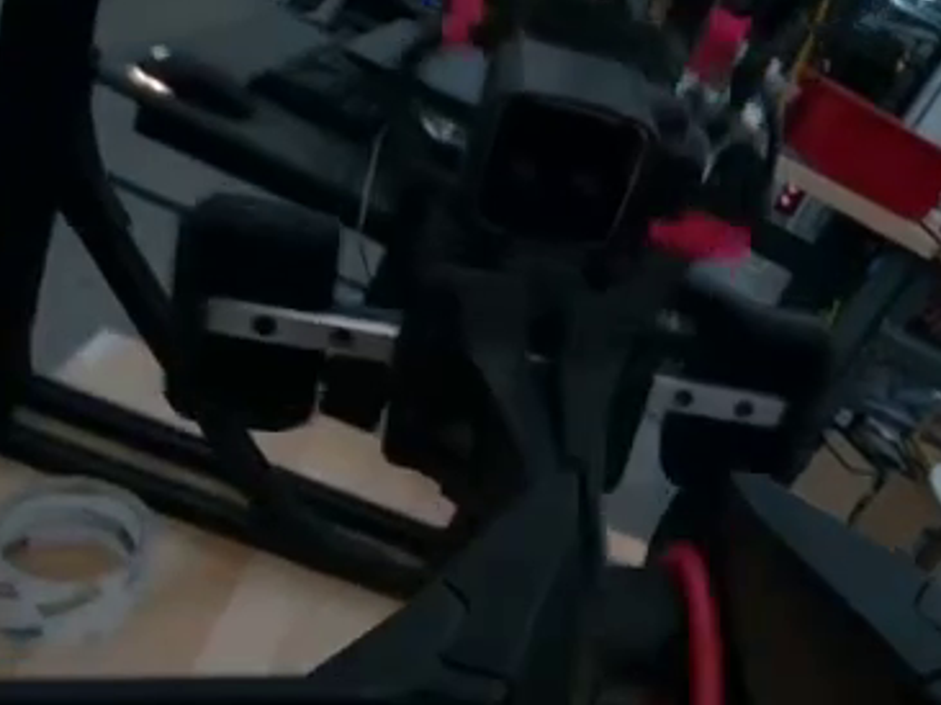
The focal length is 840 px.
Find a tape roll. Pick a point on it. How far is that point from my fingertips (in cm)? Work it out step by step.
Where the fingertips would meet: at (654, 506), depth ≈ 10.9 cm
Tape roll: at (78, 515), depth ≈ 53.0 cm
Ahead = object depth - fingertip depth = 53.0 - 10.9 = 42.1 cm
Right of the fingertips ≈ -32.7 cm
Down from the fingertips ≈ 7.8 cm
Total distance = sqrt(ahead^2 + right^2 + down^2) = sqrt(42.1^2 + (-32.7)^2 + 7.8^2) = 53.9 cm
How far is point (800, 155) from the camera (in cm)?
217.4
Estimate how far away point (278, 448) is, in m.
0.701
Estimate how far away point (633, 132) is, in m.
0.223
